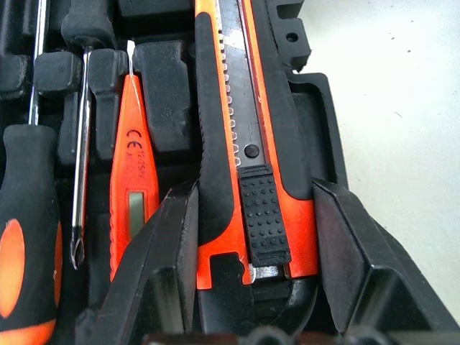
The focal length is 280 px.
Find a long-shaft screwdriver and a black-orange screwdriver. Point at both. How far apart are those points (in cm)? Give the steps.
Long-shaft screwdriver: pixel (31, 240), depth ≈ 9.2 cm
Black-orange screwdriver: pixel (134, 197), depth ≈ 9.7 cm
Difference across the image ≈ 3.6 cm
Depth difference = 9.7 - 9.2 = 0.5 cm
Distance = sqrt(difference across the image^2 + depth difference^2) = sqrt(3.6^2 + 0.5^2) = 3.6 cm
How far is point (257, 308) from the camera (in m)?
0.092
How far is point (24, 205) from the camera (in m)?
0.095
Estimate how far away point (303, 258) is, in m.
0.091
